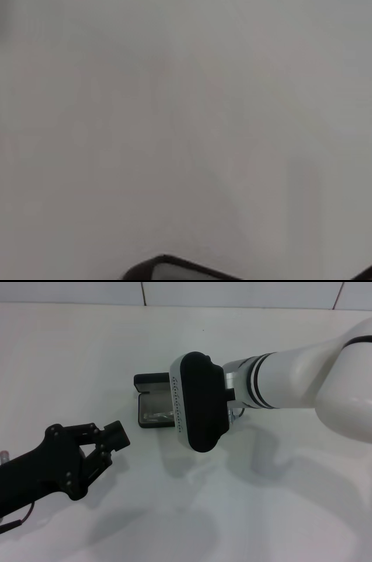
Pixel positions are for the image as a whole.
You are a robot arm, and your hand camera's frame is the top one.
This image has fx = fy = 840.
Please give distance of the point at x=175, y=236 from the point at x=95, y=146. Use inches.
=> 1.5 inches
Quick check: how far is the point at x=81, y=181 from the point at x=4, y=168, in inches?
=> 1.0 inches
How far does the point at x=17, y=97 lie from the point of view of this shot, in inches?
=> 9.4 inches
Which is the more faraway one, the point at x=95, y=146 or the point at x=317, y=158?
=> The point at x=317, y=158
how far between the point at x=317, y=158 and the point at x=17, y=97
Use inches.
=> 4.9 inches
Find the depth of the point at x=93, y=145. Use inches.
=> 9.9 inches
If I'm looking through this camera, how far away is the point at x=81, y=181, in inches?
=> 9.6 inches
